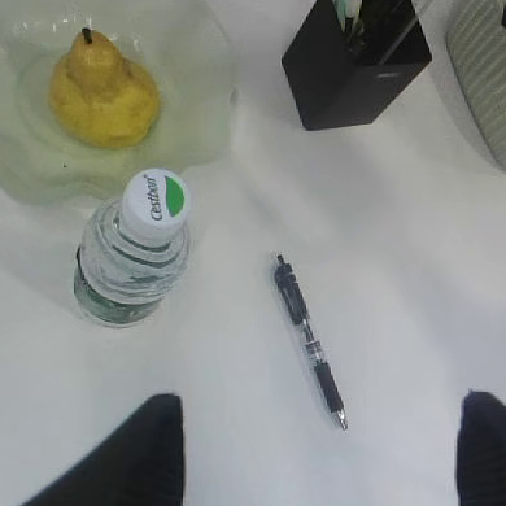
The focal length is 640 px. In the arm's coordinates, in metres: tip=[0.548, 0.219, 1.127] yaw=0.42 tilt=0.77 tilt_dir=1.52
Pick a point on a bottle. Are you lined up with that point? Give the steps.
Bottle: at (132, 252)
Spot straight below the gripper: (106, 461)
Gap right in the picture ≈ -0.013 m (as if seen from straight overhead; perspective puts the point's pixel right of the landing spot)
Gap up in the picture ≈ 0.101 m
Picture right, in the arm's axes = (cos(yaw), sin(yaw)) = (cos(0.42), sin(0.42)) = (0.913, 0.408)
Picture up, in the arm's axes = (-sin(yaw), cos(yaw)) = (-0.408, 0.913)
Move = gap right * picture right + gap up * picture up = -0.013 * (0.913, 0.408) + 0.101 * (-0.408, 0.913) = (-0.053, 0.087) m
Goal = tip + move = (0.548, 0.219) + (-0.053, 0.087) = (0.495, 0.306) m
Distance to move = sqrt((-0.053)^2 + 0.087^2) = 0.102 m
Lined up (within 0.02 m)? 0.102 >= 0.02, so no
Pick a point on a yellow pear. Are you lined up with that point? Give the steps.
Yellow pear: at (104, 97)
Spot straight below the gripper: (106, 461)
Gap right in the picture ≈ -0.031 m
Gap up in the picture ≈ 0.236 m
Picture right, in the arm's axes = (cos(yaw), sin(yaw)) = (cos(0.42), sin(0.42)) = (0.913, 0.408)
Picture up, in the arm's axes = (-sin(yaw), cos(yaw)) = (-0.408, 0.913)
Move = gap right * picture right + gap up * picture up = -0.031 * (0.913, 0.408) + 0.236 * (-0.408, 0.913) = (-0.125, 0.203) m
Goal = tip + move = (0.548, 0.219) + (-0.125, 0.203) = (0.423, 0.422) m
Distance to move = sqrt((-0.125)^2 + 0.203^2) = 0.238 m
Lined up (within 0.02 m)? 0.238 >= 0.02, so no
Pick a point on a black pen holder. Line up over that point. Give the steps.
Black pen holder: at (340, 91)
Spot straight below the gripper: (106, 461)
Gap right in the picture ≈ 0.144 m
Gap up in the picture ≈ 0.284 m
Picture right, in the arm's axes = (cos(yaw), sin(yaw)) = (cos(0.42), sin(0.42)) = (0.913, 0.408)
Picture up, in the arm's axes = (-sin(yaw), cos(yaw)) = (-0.408, 0.913)
Move = gap right * picture right + gap up * picture up = 0.144 * (0.913, 0.408) + 0.284 * (-0.408, 0.913) = (0.016, 0.318) m
Goal = tip + move = (0.548, 0.219) + (0.016, 0.318) = (0.564, 0.537) m
Distance to move = sqrt(0.016^2 + 0.318^2) = 0.318 m
Lined up to begin with (within 0.02 m)? 0.318 >= 0.02, so no
